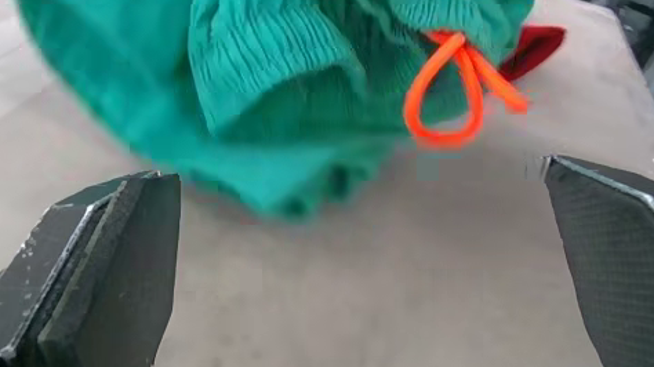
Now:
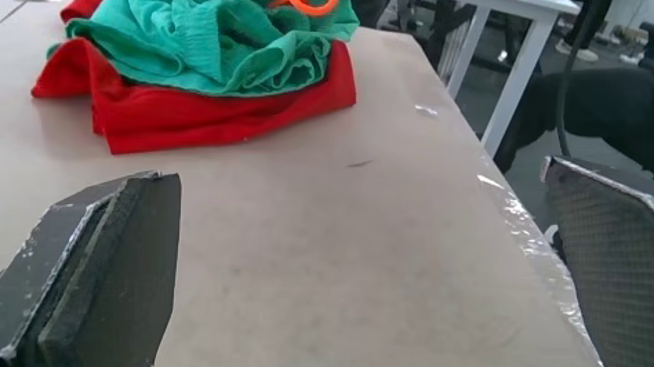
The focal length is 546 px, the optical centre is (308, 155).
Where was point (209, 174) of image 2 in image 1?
hidden
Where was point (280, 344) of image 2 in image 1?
[416, 208]
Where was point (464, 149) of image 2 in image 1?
[639, 117]
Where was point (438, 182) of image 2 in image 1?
[601, 136]
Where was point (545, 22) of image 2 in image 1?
out of view
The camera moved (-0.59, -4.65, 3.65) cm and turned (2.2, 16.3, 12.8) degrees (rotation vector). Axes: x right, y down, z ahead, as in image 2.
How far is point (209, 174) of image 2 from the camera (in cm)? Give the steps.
In image 1: hidden, so can't triangulate
Depth by eye ≈ 32.0 cm
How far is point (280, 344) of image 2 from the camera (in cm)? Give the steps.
In image 1: (416, 208)
Lens distortion: small
Corrected for the turn = (416, 208) rotated by (-2.2, -16.3, -12.8) degrees = (272, 220)
Disparity in y = 220 - 344 = -124 px
Pixels from centre = 220 - 155 = 65 px
Depth = (focal length × move down - pixels from centre × move ahead) / disparity = (546 × (-4.65) - 65 × 3.65) / (-124) = (-2538.9 - 237.25) / (-124) = -2776.15 / (-124) = 22.4 cm
